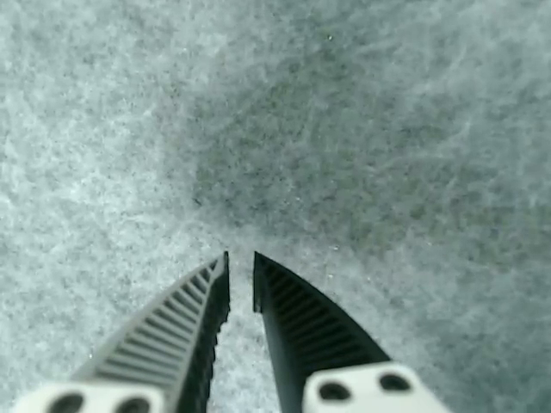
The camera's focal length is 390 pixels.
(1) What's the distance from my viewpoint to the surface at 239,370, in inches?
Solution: 5.2 in
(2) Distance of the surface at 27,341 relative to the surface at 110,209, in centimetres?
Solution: 6.5 cm
